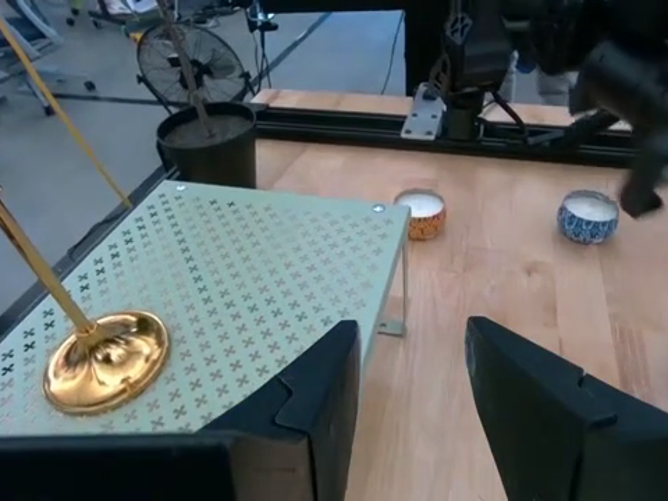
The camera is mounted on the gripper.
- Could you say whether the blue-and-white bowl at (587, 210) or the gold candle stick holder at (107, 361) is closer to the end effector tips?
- the gold candle stick holder
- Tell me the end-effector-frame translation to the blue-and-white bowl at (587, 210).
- 22.7 cm right, 6.5 cm down, 37.5 cm forward
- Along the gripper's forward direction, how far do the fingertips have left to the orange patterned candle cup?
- about 40.8 cm
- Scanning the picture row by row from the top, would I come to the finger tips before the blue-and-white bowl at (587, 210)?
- no
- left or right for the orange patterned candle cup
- right
